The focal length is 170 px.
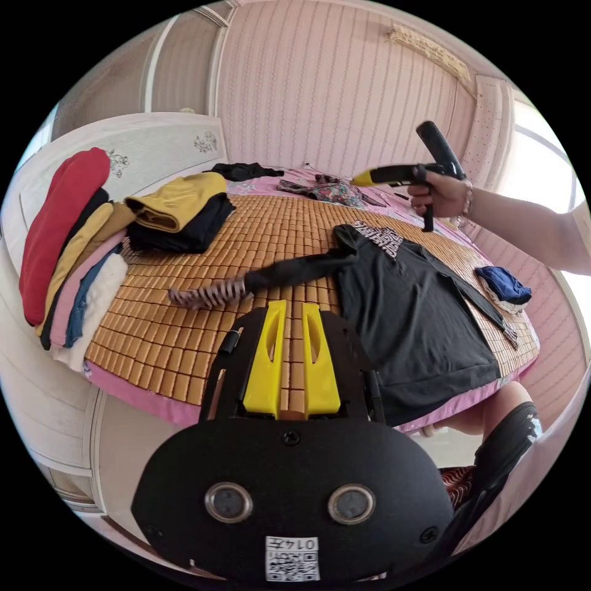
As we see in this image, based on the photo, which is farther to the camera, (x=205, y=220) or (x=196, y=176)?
(x=196, y=176)

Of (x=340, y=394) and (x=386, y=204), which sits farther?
(x=386, y=204)

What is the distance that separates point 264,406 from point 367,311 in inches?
13.40

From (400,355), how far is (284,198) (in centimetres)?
84.9

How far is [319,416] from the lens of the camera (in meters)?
0.061

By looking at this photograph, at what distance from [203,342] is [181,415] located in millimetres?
133

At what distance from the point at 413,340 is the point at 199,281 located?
1.644 ft

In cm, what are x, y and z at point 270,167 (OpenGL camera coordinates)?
(-28.6, 140.7, -149.3)

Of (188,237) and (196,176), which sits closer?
(188,237)

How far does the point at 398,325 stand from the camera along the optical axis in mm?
343

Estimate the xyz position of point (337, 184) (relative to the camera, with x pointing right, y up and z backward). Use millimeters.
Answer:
(229, 672, -848)

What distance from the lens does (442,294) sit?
0.444 metres

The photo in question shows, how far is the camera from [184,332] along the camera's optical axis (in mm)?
282

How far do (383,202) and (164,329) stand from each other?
144.2 centimetres

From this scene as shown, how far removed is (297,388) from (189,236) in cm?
41.6

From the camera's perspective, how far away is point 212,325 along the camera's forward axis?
29.8cm

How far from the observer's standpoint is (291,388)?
0.802 ft

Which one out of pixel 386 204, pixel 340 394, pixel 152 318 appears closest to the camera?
pixel 340 394

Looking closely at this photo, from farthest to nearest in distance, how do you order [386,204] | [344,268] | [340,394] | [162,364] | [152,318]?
[386,204] > [344,268] > [152,318] > [162,364] > [340,394]

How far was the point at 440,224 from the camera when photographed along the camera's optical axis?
1.108m

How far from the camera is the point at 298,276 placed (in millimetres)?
370

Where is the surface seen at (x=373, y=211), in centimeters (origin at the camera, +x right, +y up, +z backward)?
(43.6, 52.0, -86.8)

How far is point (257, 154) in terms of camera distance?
58.42 inches
